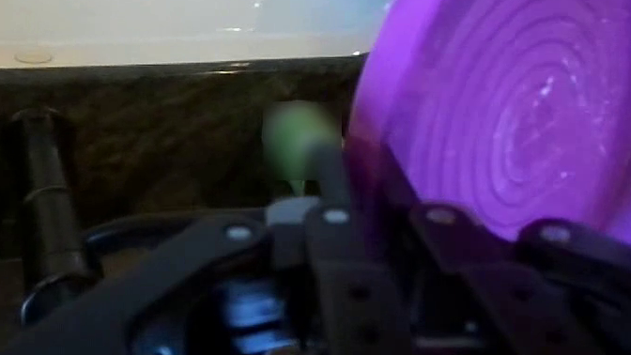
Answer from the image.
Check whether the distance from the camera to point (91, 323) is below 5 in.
Yes.

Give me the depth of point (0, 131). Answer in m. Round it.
Roughly 0.55 m.

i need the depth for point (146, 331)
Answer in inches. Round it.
Roughly 4 in.

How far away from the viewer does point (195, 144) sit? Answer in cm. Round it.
Roughly 65 cm.

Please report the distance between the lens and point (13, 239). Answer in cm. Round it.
Roughly 60 cm.

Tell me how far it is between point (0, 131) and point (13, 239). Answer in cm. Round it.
Roughly 11 cm.

